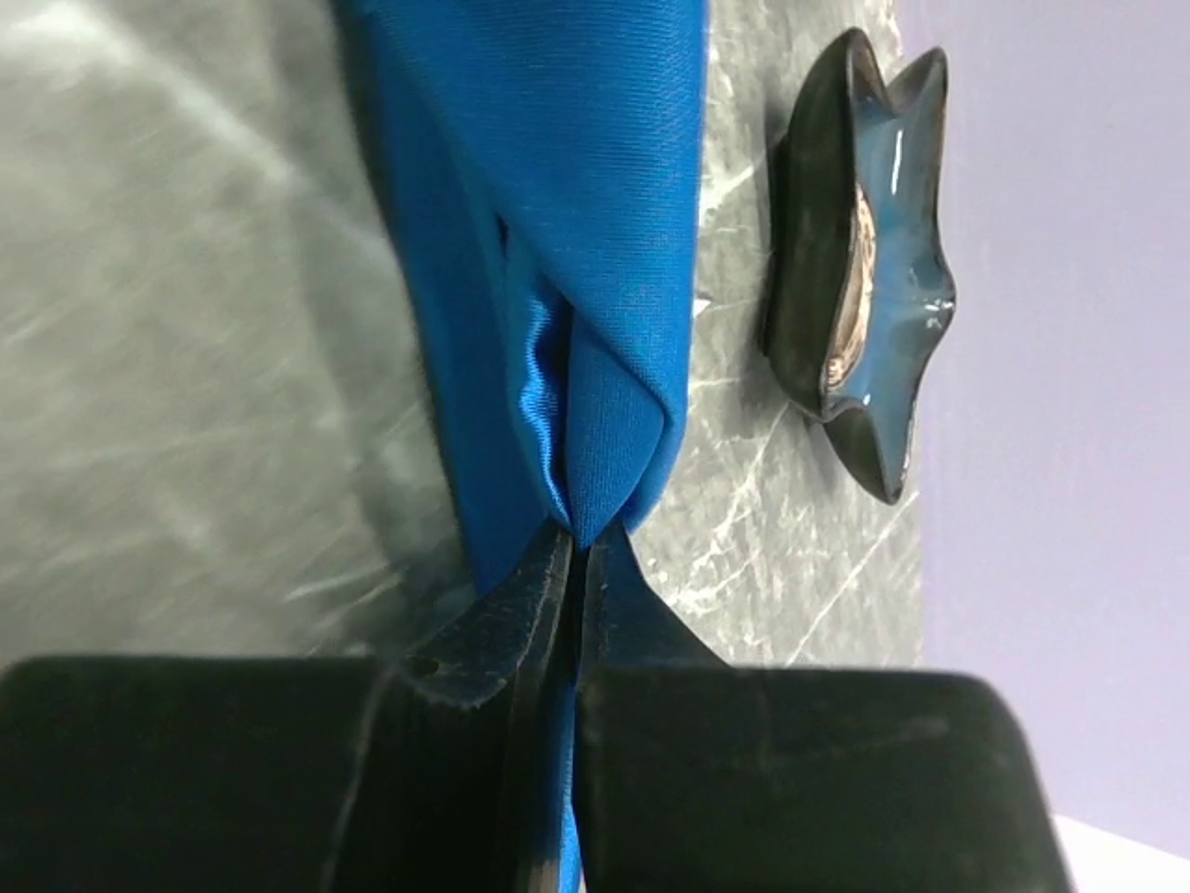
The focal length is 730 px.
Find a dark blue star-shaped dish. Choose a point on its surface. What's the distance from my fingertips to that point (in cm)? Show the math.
Where the fingertips would meet: pixel (582, 533), depth ≈ 14.9 cm
Dark blue star-shaped dish: pixel (861, 306), depth ≈ 39.0 cm
Ahead = object depth − fingertip depth = 39.0 − 14.9 = 24.1 cm
Right of the fingertips ≈ 14.0 cm
Down from the fingertips ≈ -9.2 cm
Straight-line distance = √(ahead² + right² + down²) = √(24.1² + 14.0² + (-9.2)²) = 29.4 cm
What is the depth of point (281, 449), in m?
0.140
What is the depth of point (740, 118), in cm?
27.9
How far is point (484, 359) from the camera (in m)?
0.157
